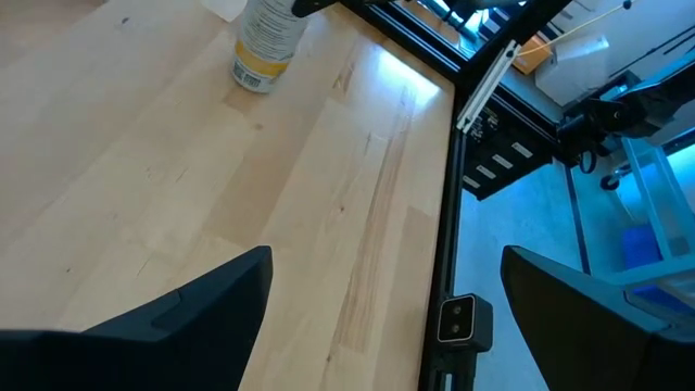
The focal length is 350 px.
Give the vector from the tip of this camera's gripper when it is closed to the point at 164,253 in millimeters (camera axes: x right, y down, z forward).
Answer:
(-153, 23, 159)

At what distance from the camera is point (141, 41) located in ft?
1.127

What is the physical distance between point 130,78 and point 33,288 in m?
0.194

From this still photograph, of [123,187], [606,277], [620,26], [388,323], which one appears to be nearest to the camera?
[123,187]

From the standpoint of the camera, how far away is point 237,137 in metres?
0.346

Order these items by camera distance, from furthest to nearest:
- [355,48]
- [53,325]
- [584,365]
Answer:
[355,48]
[53,325]
[584,365]

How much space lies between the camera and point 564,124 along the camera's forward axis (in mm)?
674

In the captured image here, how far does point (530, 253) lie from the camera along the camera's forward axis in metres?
0.096

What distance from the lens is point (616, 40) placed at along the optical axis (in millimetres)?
2790

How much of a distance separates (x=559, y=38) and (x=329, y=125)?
326.6 cm

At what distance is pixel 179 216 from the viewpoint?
0.937ft

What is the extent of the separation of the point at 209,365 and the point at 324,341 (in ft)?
0.796

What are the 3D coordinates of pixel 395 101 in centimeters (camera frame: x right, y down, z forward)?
(6.5, -14.0, 50.3)

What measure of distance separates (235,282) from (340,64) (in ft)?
1.468

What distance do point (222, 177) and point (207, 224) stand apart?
48mm

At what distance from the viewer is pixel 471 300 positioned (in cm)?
32.7

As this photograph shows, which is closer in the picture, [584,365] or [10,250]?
[584,365]

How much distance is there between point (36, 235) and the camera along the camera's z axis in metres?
0.235

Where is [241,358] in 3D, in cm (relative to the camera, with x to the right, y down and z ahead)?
(-2.7, 3.9, 8.5)

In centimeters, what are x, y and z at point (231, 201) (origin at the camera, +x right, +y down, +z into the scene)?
(-10.6, 0.2, 31.4)

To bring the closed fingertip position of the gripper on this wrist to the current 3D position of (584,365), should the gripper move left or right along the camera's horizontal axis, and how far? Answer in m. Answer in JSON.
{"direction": "right", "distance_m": 0.039}

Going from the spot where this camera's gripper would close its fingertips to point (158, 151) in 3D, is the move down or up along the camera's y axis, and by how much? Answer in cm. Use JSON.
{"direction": "up", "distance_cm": 6.0}

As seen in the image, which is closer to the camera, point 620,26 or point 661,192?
point 661,192

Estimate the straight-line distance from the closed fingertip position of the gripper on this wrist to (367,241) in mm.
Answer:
259

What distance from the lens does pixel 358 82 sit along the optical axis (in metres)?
0.482

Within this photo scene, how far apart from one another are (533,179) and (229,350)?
2.496 meters

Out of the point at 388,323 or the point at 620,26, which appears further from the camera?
the point at 620,26
